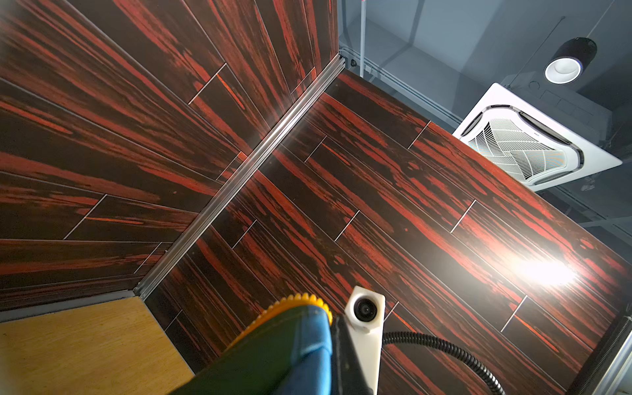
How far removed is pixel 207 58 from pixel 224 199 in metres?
0.391

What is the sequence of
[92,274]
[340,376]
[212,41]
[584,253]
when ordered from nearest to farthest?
[340,376]
[212,41]
[92,274]
[584,253]

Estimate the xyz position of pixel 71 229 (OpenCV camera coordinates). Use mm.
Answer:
(-478, 49, 416)

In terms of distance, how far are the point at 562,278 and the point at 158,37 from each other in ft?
3.186

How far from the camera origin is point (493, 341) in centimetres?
54.7

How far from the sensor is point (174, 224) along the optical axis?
24.85 inches

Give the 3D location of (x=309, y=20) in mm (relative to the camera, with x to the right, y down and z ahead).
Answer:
(-40, -420, 550)

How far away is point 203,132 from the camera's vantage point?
1.679 feet

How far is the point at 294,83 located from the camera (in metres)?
0.655

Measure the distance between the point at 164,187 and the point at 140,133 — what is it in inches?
5.97

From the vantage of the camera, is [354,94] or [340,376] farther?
[354,94]

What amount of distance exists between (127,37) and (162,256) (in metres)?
0.564

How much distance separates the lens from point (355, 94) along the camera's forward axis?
0.728 m

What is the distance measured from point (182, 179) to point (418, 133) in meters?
0.660

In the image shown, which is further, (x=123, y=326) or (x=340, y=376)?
(x=123, y=326)

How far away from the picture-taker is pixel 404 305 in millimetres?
583

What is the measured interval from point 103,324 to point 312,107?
0.766m

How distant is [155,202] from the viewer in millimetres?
530

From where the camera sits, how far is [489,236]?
0.589 m

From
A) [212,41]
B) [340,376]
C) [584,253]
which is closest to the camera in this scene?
[340,376]

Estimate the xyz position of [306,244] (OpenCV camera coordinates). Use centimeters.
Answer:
(-5.4, 11.7, 64.8)

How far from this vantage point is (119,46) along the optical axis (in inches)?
12.30

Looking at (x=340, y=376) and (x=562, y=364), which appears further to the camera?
(x=562, y=364)
